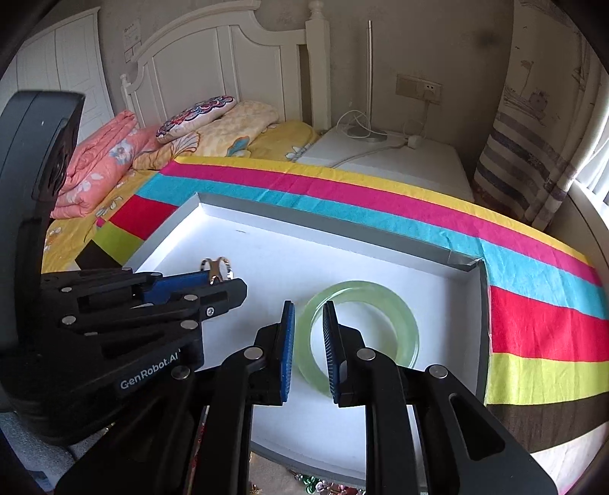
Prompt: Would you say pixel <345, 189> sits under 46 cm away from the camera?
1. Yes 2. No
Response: 1

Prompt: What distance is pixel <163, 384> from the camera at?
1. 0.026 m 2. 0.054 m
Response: 2

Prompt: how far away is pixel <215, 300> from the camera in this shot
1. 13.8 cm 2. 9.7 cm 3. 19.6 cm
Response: 1

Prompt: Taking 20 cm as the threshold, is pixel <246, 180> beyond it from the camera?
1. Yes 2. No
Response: 1

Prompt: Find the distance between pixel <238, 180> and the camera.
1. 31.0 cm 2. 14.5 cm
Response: 1

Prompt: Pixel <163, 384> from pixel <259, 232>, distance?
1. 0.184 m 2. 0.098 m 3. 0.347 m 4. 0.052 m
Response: 1

